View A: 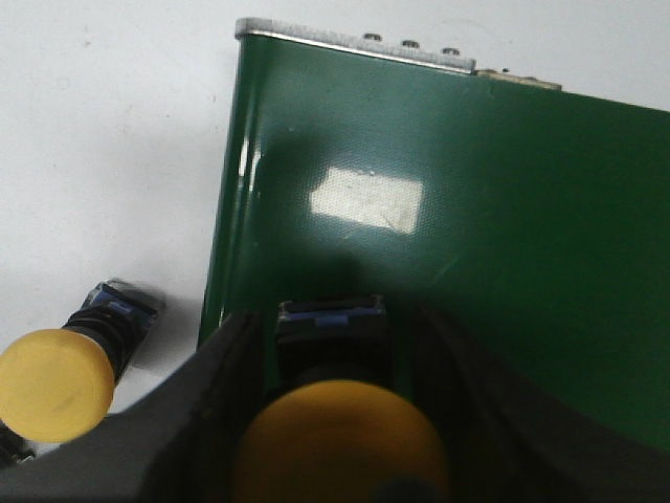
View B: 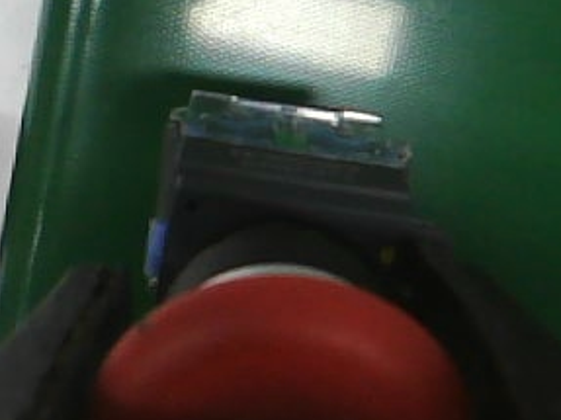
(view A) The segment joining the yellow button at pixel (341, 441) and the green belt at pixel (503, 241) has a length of 11 cm.
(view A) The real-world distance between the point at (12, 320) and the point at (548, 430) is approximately 25 cm.
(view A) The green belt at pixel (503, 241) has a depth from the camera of 18 cm.
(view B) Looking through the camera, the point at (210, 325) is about 9 cm away.
